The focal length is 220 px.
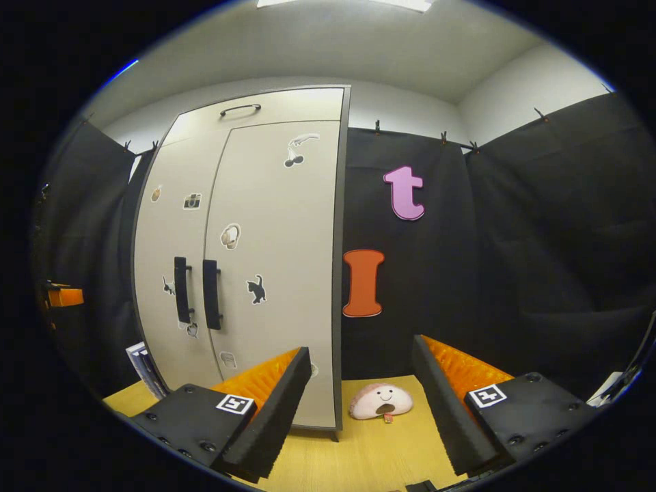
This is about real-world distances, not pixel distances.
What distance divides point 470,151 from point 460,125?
2.616 ft

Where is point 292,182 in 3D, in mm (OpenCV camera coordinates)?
(-66, -128, 372)

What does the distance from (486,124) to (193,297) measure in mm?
2016

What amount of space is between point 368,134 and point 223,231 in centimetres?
98.5

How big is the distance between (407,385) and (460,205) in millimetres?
946

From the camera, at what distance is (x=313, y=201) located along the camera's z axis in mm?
367

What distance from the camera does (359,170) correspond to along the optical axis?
0.916 metres

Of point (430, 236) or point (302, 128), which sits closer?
point (302, 128)

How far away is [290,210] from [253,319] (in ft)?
0.728

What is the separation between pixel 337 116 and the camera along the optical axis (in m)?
0.389

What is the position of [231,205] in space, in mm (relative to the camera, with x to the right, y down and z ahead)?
(-179, -85, 372)

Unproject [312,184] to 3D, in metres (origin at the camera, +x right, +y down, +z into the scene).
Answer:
(-0.029, -0.121, 0.371)

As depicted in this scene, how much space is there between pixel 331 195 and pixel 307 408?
0.482 m

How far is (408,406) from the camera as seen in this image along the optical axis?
1.607 ft

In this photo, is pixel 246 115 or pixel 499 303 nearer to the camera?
pixel 246 115

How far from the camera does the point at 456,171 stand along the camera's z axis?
35.98 inches

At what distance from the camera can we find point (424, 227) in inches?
33.75

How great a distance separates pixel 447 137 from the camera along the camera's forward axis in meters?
1.067

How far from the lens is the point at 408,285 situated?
816 millimetres

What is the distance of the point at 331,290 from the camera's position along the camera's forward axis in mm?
352

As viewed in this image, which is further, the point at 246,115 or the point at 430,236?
the point at 430,236
